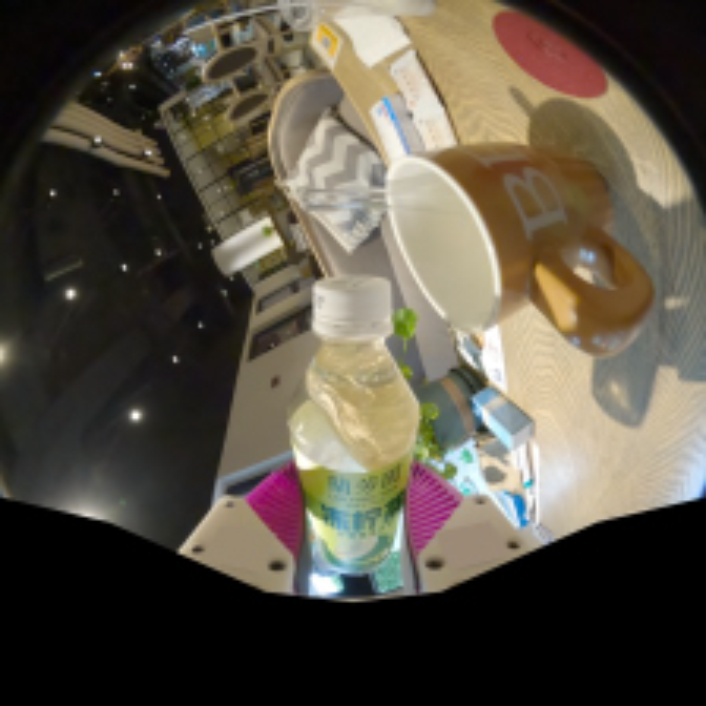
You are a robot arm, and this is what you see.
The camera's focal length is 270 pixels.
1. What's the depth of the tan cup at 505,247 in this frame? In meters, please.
~0.074 m
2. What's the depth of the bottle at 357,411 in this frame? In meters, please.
~0.093 m
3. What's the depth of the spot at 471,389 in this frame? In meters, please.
~0.460 m
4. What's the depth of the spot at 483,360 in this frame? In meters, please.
~0.403 m
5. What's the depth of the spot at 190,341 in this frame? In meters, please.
~3.669 m
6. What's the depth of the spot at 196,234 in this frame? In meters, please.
~4.528 m
